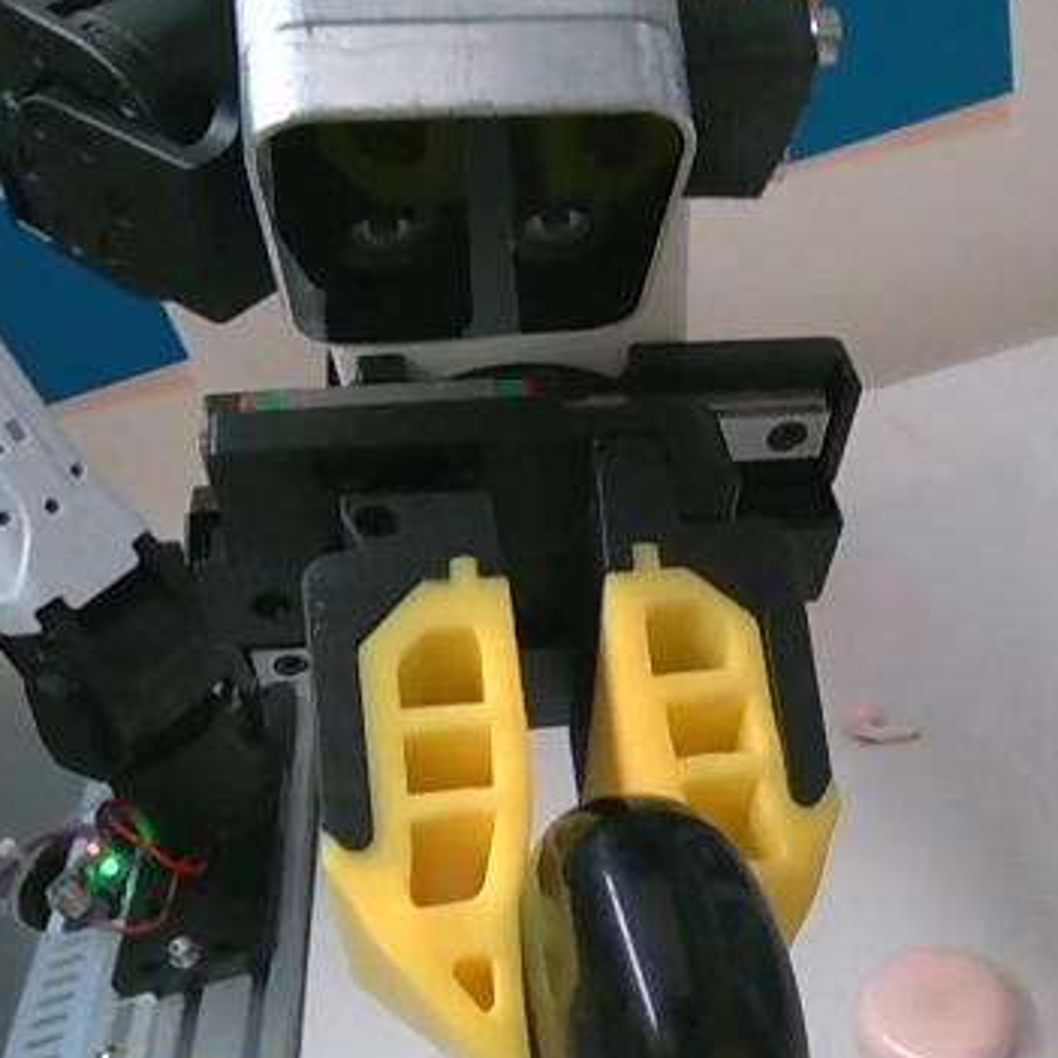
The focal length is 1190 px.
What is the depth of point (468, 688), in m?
0.153
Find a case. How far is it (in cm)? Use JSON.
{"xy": [676, 1035], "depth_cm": 11.1}
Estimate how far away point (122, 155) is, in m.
0.233
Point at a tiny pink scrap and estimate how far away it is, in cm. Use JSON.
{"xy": [875, 724], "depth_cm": 50.6}
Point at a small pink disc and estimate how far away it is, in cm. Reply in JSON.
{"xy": [935, 1023], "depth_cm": 36.9}
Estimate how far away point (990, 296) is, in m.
0.794
